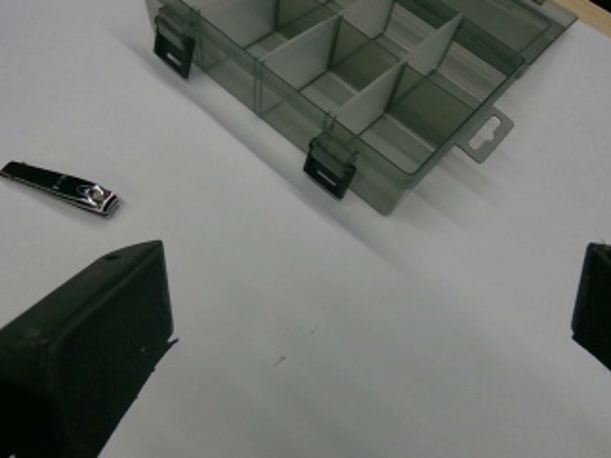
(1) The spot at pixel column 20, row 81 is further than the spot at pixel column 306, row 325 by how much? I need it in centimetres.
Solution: 4.8 cm
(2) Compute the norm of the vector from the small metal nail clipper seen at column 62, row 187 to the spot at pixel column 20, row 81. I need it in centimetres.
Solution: 8.8 cm
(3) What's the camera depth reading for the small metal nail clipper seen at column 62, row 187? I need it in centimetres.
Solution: 19.9 cm
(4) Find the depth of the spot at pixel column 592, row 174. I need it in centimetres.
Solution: 26.0 cm
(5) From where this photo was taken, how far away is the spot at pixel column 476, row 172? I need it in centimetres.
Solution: 24.8 cm
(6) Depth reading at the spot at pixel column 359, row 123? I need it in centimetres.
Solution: 23.6 cm
